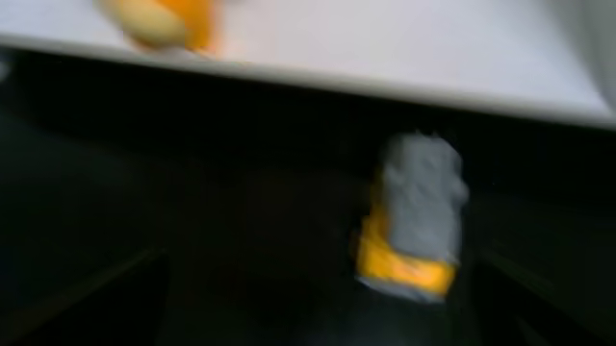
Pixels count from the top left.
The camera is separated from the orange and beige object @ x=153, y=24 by 6.9 inches.
